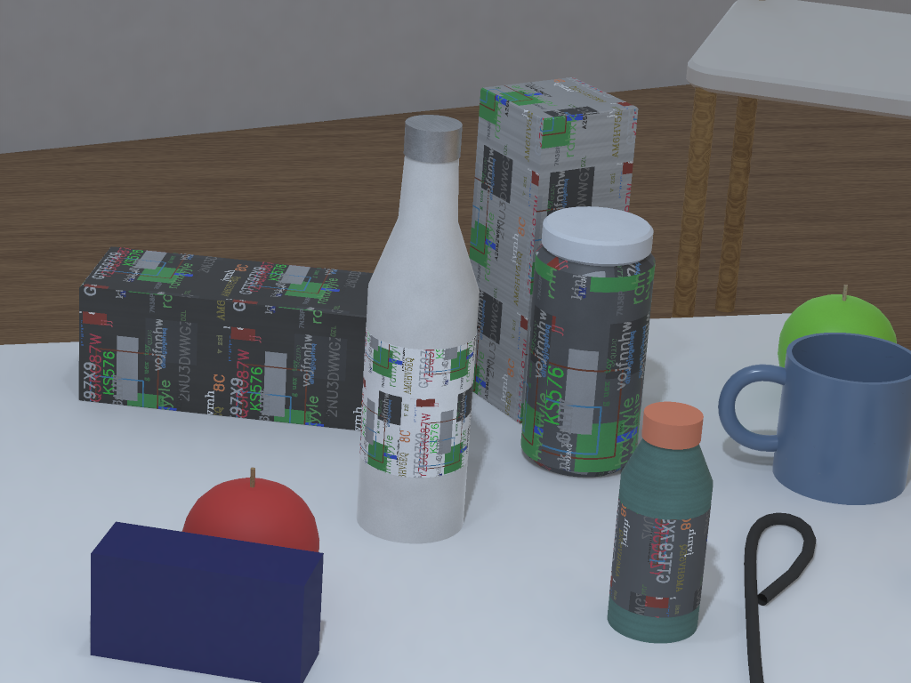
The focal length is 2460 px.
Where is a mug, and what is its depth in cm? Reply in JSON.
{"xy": [834, 417], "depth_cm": 140.9}
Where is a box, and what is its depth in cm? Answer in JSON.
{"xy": [224, 337], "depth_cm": 146.9}
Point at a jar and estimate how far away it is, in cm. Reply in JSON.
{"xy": [588, 341], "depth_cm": 140.1}
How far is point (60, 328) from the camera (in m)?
3.330
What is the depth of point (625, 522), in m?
1.245
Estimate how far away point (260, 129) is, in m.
4.219
